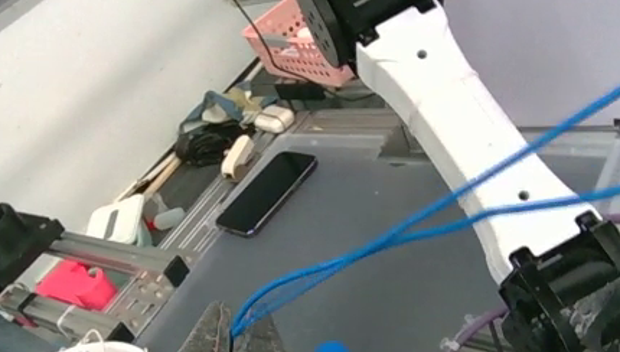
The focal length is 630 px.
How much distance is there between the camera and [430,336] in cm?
55.2

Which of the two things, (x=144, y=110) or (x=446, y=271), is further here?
(x=144, y=110)

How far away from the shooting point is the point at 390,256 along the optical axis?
0.65 m

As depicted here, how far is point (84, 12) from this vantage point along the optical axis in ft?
7.25

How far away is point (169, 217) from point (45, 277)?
1401mm

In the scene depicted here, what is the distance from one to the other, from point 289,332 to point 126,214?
1.68 metres

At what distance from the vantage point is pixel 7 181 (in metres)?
2.00

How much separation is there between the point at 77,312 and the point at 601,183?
606mm

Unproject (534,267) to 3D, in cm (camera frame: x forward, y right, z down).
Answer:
(37.7, 13.3, 5.5)

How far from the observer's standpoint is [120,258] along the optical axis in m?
0.79

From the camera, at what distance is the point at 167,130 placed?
2.55 m

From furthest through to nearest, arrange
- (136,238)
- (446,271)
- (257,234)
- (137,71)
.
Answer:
(137,71) > (136,238) > (257,234) > (446,271)

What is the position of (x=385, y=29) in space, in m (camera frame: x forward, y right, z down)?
(0.437, 0.050, -0.097)

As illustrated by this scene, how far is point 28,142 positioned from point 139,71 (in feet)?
1.77

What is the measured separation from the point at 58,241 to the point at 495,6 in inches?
25.81

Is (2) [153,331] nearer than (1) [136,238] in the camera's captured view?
Yes

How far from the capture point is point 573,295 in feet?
1.21

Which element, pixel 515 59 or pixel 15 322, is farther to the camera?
pixel 15 322

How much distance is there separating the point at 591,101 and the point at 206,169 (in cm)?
183.7

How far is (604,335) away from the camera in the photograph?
14.21 inches

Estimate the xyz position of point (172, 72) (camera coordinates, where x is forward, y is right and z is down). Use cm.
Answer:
(255.4, -56.1, -41.4)

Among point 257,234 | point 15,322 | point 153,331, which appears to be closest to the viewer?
point 153,331

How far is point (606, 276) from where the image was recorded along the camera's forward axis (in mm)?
369
